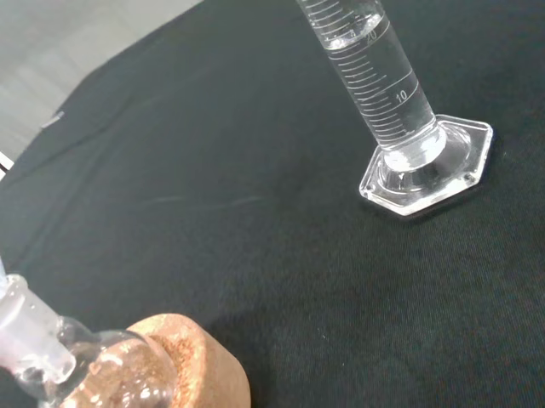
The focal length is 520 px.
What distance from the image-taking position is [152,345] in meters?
0.202

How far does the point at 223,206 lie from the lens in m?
0.324

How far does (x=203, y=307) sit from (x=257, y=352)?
5.2cm

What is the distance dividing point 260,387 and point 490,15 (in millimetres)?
249

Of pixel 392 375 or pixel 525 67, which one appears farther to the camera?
pixel 525 67

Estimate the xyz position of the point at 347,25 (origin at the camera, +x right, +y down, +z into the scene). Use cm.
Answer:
(2.8, -6.9, 20.0)

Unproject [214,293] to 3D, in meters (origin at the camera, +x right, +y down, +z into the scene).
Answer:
(-0.031, 0.046, 0.267)

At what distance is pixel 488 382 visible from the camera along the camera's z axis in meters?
0.159

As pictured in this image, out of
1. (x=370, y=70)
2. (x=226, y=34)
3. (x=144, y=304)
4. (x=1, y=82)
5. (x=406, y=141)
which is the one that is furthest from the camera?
(x=1, y=82)

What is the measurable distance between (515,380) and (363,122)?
0.589 ft

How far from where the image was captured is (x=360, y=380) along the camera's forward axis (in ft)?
0.604

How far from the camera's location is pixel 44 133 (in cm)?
77.4

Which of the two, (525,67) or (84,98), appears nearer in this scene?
(525,67)

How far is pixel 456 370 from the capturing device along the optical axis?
0.168 metres

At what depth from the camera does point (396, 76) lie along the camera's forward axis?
0.212 meters

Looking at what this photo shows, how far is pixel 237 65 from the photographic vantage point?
0.504m

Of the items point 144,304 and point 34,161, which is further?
point 34,161

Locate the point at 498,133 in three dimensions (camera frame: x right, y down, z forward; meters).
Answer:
(0.100, -0.032, 0.234)

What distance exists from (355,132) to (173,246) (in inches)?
5.19

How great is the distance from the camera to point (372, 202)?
0.248 metres

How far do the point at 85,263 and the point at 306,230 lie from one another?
194 mm

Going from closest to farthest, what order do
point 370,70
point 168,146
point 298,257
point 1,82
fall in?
point 370,70
point 298,257
point 168,146
point 1,82

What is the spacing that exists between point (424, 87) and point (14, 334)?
23.6cm
